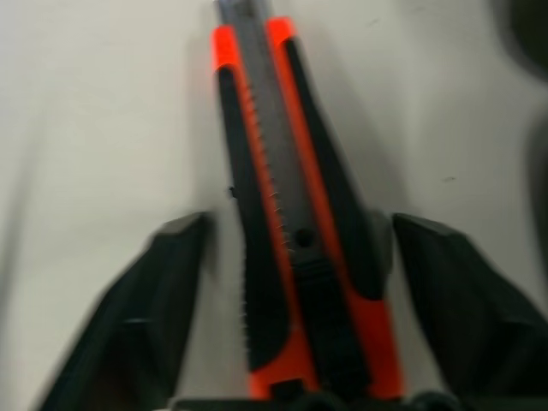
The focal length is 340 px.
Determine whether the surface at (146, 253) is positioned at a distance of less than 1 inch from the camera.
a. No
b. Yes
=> a
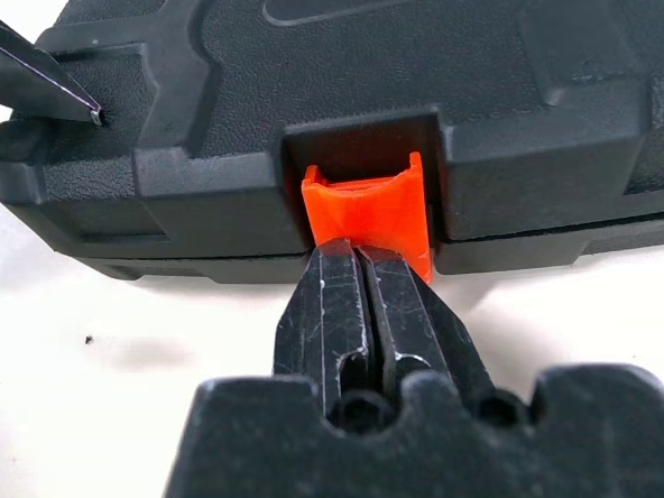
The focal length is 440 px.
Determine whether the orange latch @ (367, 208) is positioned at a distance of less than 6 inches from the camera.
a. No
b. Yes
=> b
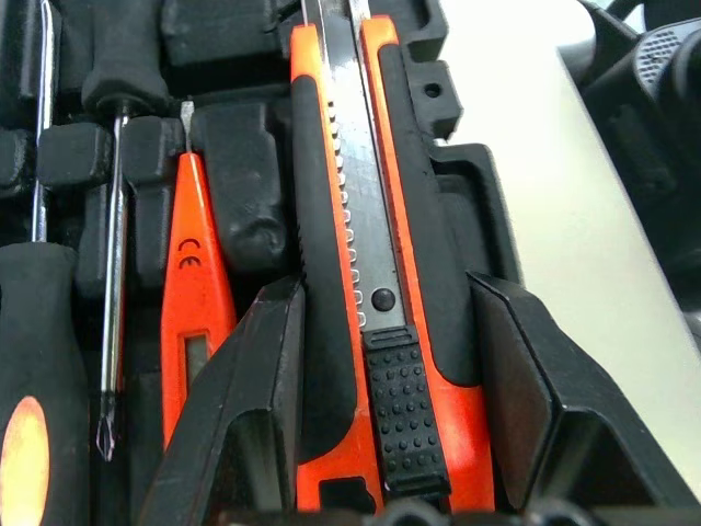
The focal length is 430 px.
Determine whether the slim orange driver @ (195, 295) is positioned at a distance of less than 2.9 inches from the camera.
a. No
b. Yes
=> a
